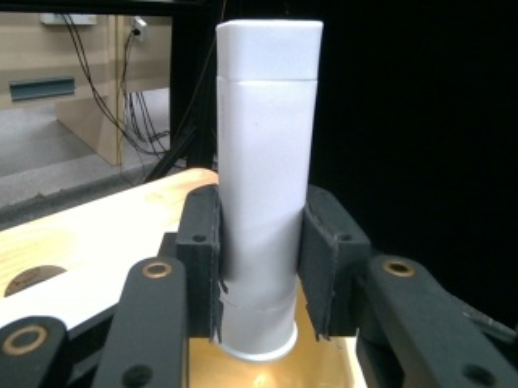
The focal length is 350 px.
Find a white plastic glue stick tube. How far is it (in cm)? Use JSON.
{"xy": [269, 49], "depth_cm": 7.6}
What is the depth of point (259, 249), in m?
0.091
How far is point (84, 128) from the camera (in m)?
1.638
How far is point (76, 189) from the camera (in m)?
1.375
